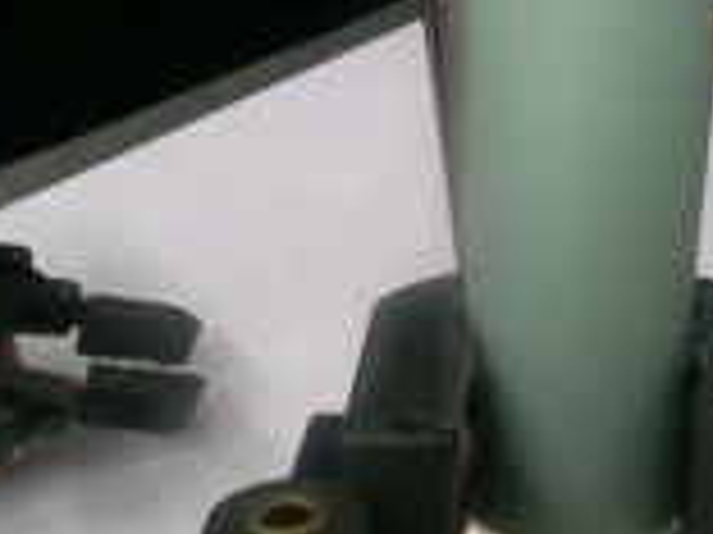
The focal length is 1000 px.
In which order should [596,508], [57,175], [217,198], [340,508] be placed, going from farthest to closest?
[57,175], [217,198], [596,508], [340,508]

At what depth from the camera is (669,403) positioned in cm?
9.1

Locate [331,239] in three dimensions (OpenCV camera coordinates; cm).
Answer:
(-1.0, -1.2, 44.5)

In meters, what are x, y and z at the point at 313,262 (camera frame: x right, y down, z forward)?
(-0.017, -0.002, 0.438)

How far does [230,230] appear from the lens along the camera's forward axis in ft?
1.515

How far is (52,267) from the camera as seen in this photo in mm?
463

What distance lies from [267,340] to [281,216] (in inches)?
2.99

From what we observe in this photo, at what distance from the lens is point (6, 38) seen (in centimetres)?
127.7

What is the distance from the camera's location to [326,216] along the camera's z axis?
1.501ft

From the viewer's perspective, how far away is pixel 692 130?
83mm

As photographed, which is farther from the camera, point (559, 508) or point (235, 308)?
point (235, 308)

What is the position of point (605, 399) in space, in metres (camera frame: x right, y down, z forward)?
(0.023, 0.012, 0.088)

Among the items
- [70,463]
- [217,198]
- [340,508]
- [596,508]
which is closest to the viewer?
[340,508]

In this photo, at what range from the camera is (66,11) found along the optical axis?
1295mm

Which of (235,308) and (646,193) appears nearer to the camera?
(646,193)

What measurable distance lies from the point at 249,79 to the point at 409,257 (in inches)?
43.10

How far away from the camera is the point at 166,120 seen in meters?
1.454

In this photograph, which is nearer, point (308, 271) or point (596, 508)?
point (596, 508)

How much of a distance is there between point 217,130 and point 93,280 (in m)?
0.112

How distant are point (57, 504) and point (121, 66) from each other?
1084mm

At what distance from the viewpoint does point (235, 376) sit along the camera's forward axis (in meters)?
0.398
